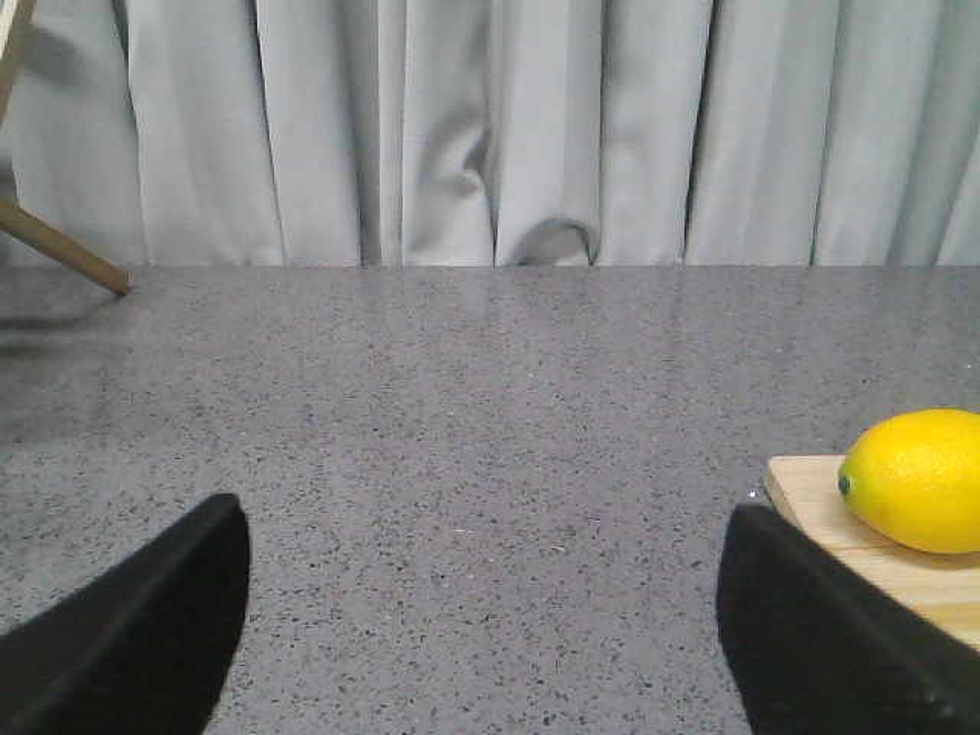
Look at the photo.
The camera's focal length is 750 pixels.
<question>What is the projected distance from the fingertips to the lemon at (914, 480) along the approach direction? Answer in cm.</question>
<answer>about 19.3 cm</answer>
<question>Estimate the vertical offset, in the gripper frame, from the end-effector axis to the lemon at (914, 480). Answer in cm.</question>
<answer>down by 10.5 cm</answer>
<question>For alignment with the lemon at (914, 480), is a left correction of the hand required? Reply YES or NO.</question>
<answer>NO</answer>
